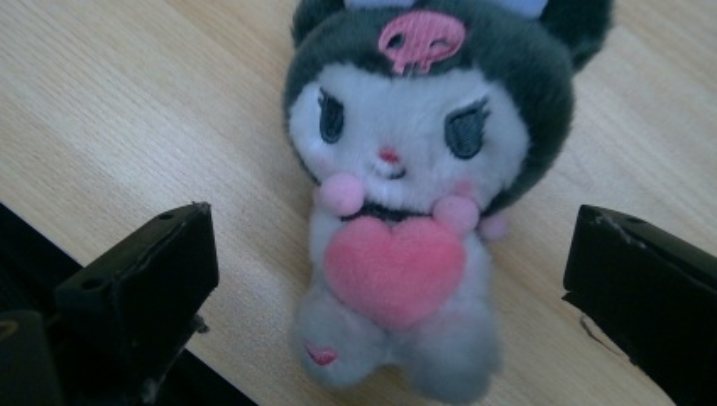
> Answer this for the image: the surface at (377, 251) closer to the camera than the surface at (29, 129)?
yes
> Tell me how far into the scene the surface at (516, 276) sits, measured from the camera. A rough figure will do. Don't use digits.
one hundred twenty-eight millimetres
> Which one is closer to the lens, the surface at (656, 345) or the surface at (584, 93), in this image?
the surface at (656, 345)
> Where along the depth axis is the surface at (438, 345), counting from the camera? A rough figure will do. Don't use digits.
seventy-nine millimetres
